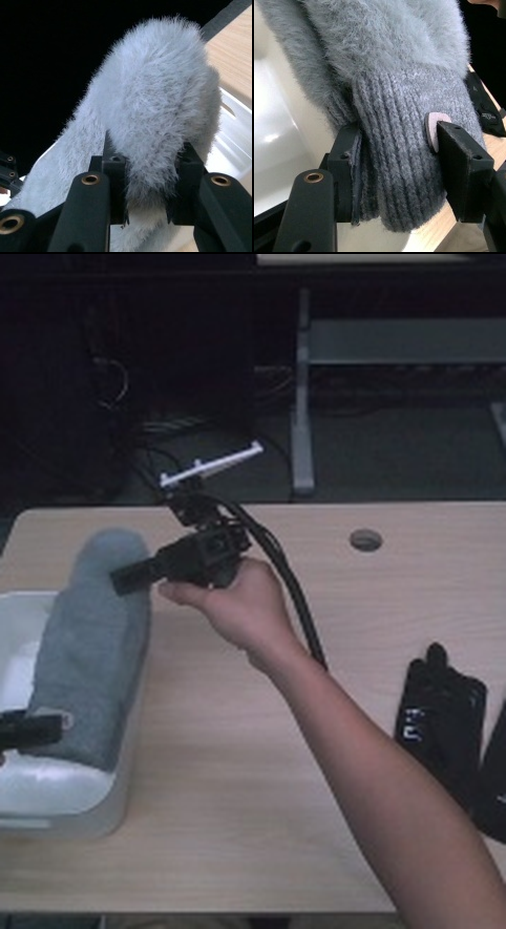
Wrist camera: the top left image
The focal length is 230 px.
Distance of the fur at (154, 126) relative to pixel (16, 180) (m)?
0.194 m
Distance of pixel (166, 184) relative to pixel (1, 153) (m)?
0.222 m
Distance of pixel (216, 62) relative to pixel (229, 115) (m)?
0.155 m
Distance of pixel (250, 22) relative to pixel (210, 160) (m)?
0.258 m
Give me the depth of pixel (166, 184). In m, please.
0.078 m
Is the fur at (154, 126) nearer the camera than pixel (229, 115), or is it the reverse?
the fur at (154, 126)
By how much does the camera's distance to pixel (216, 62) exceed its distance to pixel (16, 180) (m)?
0.161 m
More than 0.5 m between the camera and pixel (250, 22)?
no
